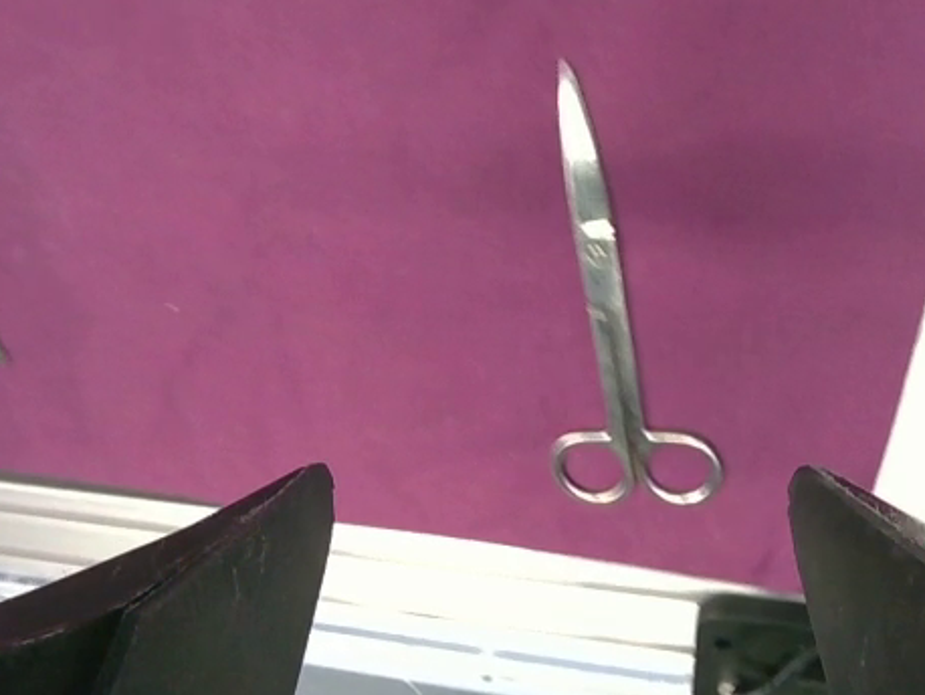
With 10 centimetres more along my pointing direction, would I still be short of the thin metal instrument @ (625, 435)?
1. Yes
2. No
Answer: 2.
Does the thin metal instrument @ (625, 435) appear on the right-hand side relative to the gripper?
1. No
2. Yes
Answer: 2.
